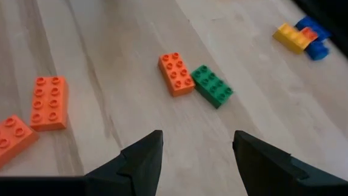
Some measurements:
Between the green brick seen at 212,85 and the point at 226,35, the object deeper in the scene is the point at 226,35.
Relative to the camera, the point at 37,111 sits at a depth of 22 centimeters.
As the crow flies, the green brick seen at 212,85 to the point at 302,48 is 22 centimeters.
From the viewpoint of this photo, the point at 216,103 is 28 centimeters away.
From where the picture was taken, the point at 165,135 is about 26 centimeters away.
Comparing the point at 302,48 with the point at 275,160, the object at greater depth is the point at 302,48.
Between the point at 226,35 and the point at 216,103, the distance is 16 centimeters.
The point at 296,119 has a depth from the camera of 31 centimeters.
